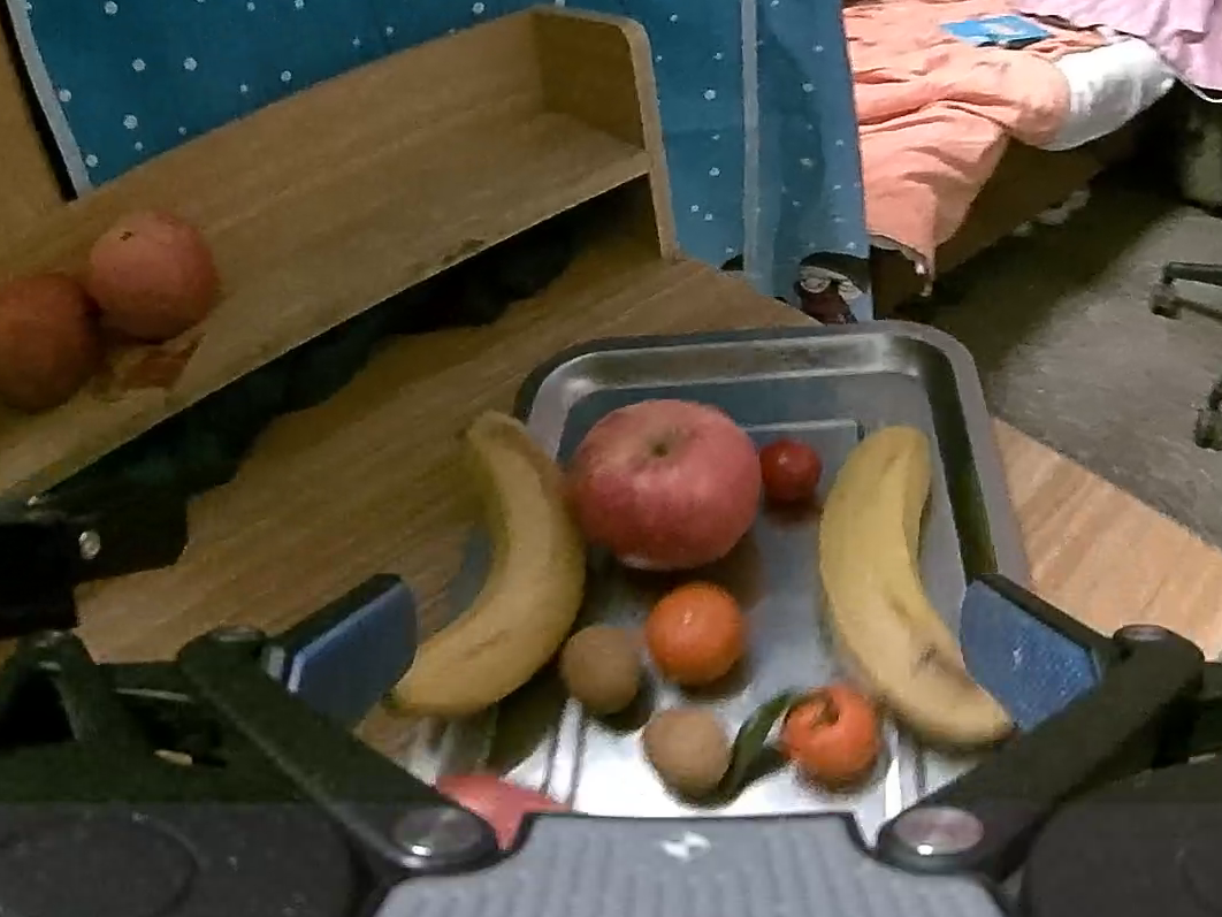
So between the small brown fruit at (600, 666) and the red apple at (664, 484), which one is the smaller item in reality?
the small brown fruit
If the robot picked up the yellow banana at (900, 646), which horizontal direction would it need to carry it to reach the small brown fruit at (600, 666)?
left
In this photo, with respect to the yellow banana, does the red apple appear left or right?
left
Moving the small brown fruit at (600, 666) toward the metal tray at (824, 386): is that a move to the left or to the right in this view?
right
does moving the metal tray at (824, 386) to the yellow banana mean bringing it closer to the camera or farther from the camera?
closer
